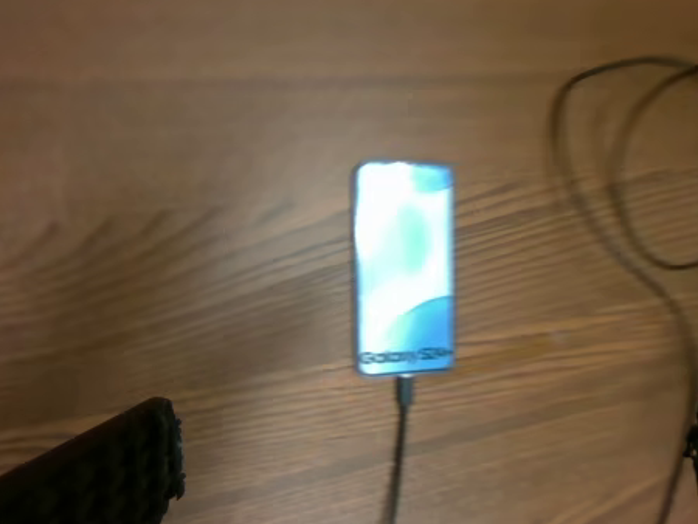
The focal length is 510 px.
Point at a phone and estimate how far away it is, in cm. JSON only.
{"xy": [402, 189], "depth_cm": 37.9}
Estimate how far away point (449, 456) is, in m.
0.396
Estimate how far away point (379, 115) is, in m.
0.385
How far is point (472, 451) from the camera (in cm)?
40.3
